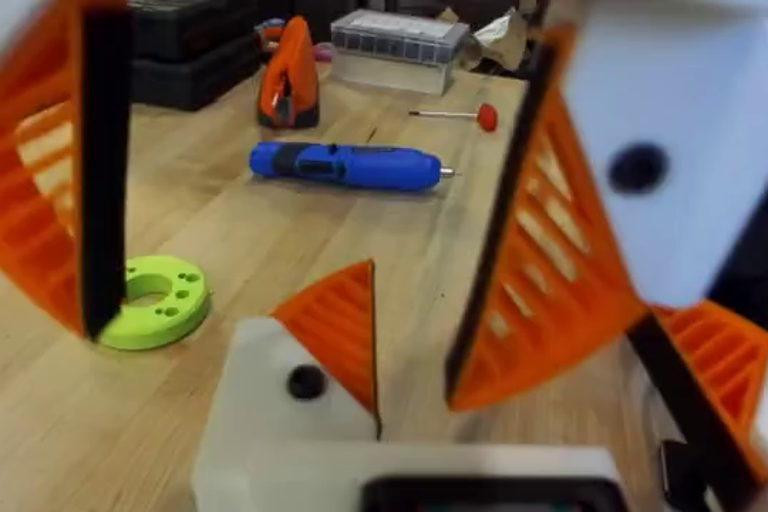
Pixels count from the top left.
Tell me how far it is between the blue screwdriver at <374, 168> and the screw at <306, 384>. Around 17.5 inches
Ignore everything else; how wide is the blue screwdriver? Around 1.7 inches
What would the blue screwdriver measure tip to tip? Around 9.1 inches
I need to know which is nearer the camera, the blue screwdriver or the screw at <306, 384>. The screw
